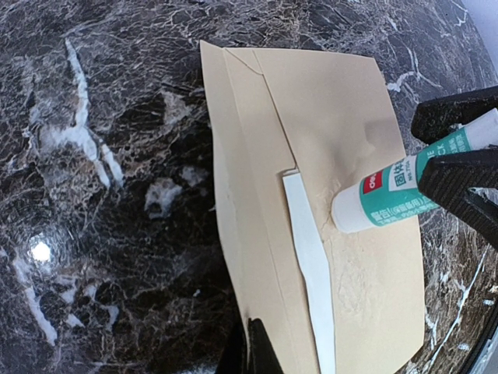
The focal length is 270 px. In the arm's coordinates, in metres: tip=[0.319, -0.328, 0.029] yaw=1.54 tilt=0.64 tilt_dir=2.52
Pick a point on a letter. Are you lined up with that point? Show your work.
Letter: at (310, 261)
Where the gripper would land if lowered vertically: (235, 317)
Offset right in the image ≈ 0.035 m
Offset up in the image ≈ 0.022 m
Image right, in the arm's axes = (cos(yaw), sin(yaw)) = (cos(1.54), sin(1.54)) = (0.031, 1.000)
Image up, in the arm's axes = (-sin(yaw), cos(yaw)) = (-1.000, 0.031)
Move = offset right × image right + offset up × image up = 0.035 × (0.031, 1.000) + 0.022 × (-1.000, 0.031) = (-0.021, 0.036) m
Target = tip + move = (0.319, -0.328) + (-0.021, 0.036) = (0.298, -0.292) m
Distance to move = √((-0.021)² + 0.036²) = 0.042 m
Lined up (within 0.02 m)? 0.042 ≥ 0.02, so no
